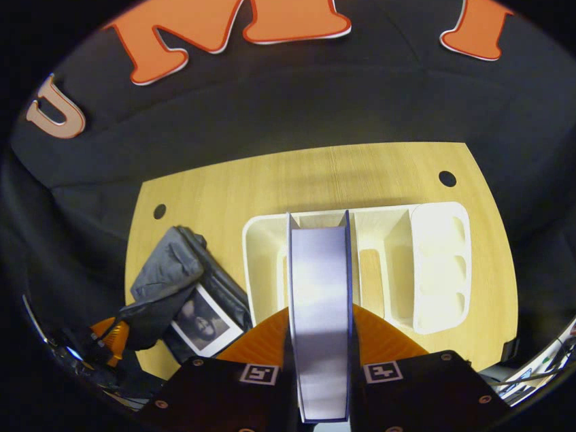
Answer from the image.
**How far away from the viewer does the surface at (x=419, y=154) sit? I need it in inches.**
Depth: 20.1 inches.

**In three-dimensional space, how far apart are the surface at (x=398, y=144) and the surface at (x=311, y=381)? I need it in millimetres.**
~642 millimetres

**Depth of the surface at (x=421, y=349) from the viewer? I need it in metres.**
The surface at (x=421, y=349) sits about 0.068 metres away.

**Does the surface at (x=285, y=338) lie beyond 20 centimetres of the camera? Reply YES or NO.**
NO

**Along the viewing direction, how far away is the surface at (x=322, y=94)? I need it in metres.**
Roughly 0.340 metres from the viewpoint.

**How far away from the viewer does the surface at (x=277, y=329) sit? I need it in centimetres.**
Around 10.8 centimetres.

